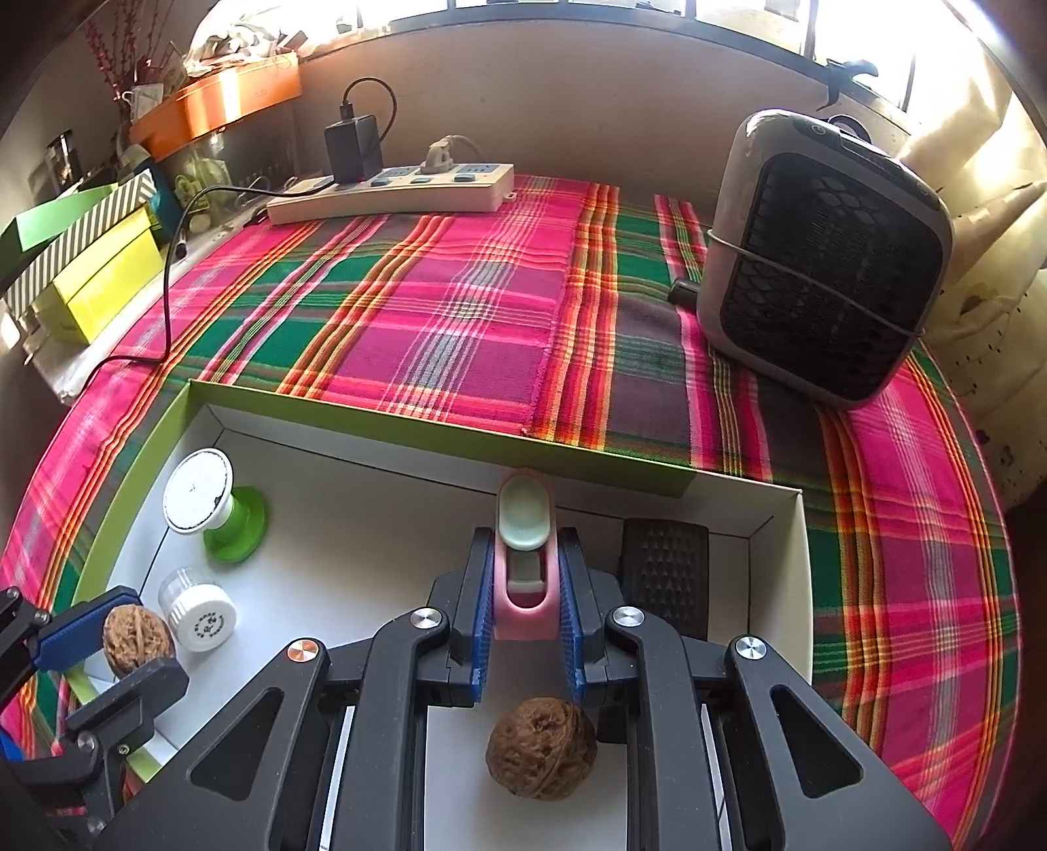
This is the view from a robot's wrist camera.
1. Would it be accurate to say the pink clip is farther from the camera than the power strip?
No
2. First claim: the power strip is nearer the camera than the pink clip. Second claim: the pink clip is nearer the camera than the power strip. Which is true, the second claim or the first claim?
The second claim
